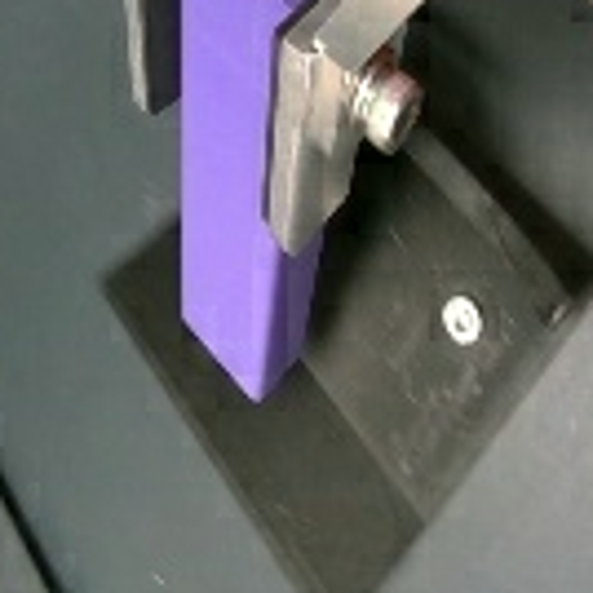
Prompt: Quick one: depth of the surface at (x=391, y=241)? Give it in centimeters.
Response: Roughly 22.3 cm.

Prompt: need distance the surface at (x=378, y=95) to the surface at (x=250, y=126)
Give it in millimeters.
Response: I get 37 mm.

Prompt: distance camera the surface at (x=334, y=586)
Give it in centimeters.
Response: 21.2 cm or so.

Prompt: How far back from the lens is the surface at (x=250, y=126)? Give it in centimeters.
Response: The surface at (x=250, y=126) sits about 14.0 cm away.

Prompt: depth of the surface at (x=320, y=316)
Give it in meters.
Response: Depth: 0.236 m.

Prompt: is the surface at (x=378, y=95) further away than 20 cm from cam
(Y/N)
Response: N

